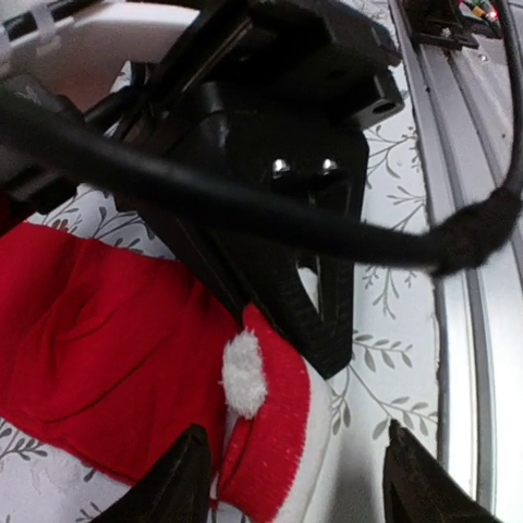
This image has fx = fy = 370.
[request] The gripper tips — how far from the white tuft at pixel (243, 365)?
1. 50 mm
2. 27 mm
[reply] 2
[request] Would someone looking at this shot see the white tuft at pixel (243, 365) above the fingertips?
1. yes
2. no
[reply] 1
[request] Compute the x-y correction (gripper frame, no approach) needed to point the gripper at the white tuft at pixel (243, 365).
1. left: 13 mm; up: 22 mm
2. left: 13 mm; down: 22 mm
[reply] 1
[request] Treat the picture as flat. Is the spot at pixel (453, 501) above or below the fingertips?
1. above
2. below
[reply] 2
